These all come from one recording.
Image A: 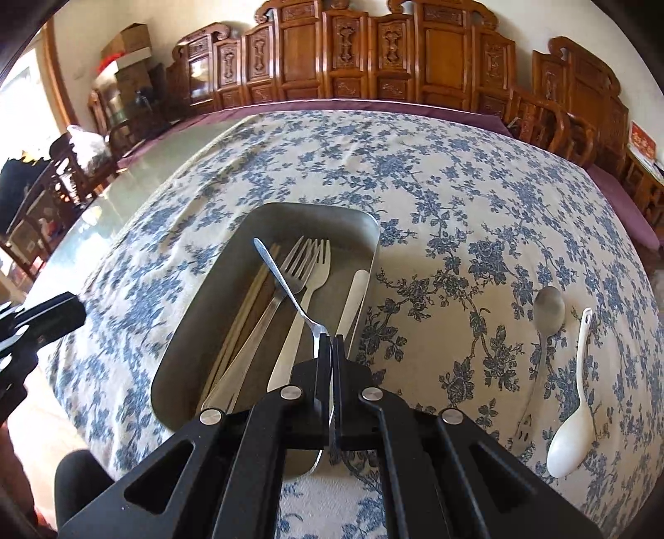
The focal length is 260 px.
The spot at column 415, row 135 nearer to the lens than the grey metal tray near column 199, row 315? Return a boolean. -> False
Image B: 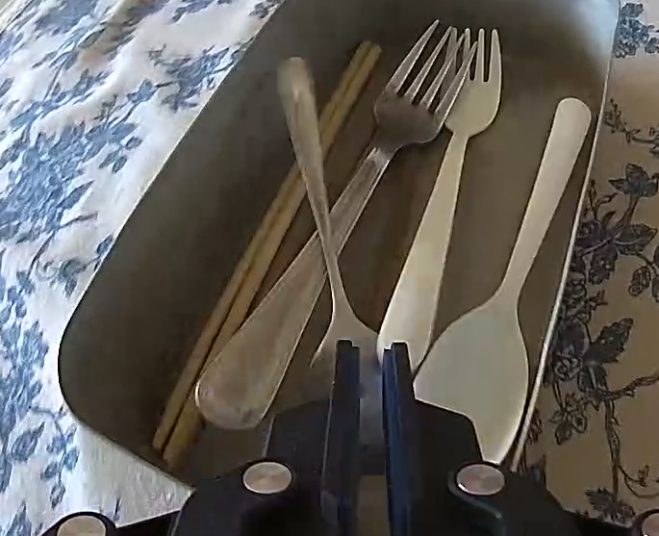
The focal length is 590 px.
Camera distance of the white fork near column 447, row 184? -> ~20.7 centimeters.
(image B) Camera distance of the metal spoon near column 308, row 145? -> ~22.6 centimeters.
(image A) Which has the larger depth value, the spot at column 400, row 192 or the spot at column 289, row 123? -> The spot at column 289, row 123.
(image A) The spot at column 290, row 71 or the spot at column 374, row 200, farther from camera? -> The spot at column 290, row 71.
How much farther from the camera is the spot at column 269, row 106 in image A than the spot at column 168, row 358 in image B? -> 86.0 centimeters.
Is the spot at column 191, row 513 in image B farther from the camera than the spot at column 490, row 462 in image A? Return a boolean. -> True
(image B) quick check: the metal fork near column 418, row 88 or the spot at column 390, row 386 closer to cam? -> The spot at column 390, row 386.
